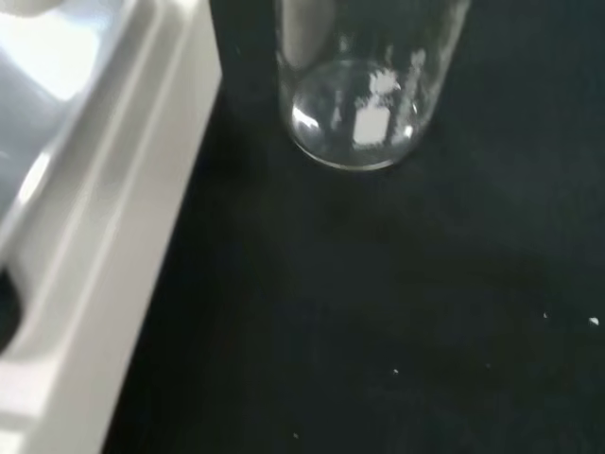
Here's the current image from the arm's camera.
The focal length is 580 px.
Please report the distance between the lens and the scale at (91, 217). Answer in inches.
~6.1 inches
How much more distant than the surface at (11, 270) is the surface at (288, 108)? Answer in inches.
~3.7 inches
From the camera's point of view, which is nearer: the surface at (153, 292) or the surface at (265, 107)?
the surface at (153, 292)
